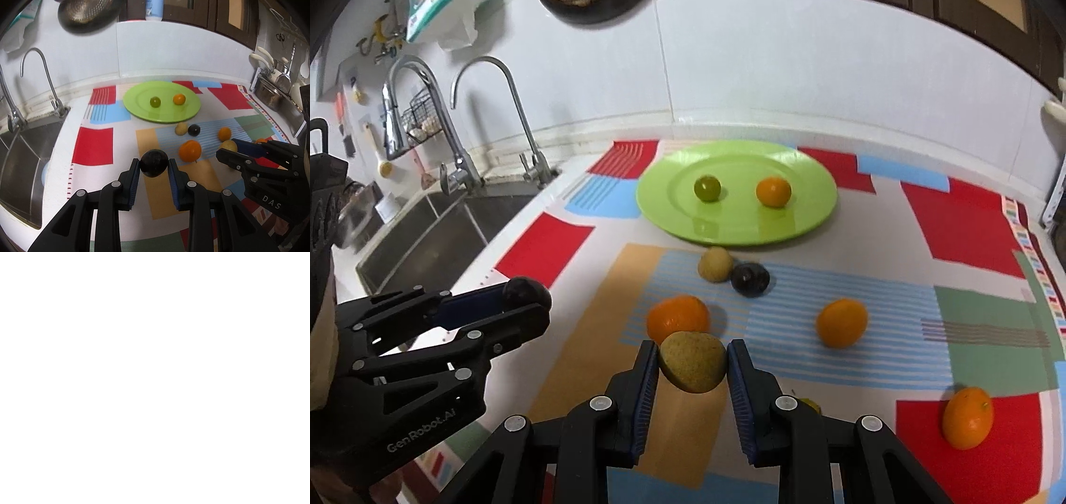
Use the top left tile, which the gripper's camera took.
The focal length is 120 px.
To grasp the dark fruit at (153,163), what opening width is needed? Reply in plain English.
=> Somewhere near 3.0 centimetres.
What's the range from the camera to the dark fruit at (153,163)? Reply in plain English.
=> Its depth is about 10.8 centimetres.
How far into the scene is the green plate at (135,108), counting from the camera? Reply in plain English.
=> Roughly 28.6 centimetres.
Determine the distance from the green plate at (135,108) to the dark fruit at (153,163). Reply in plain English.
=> The distance is about 20.2 centimetres.
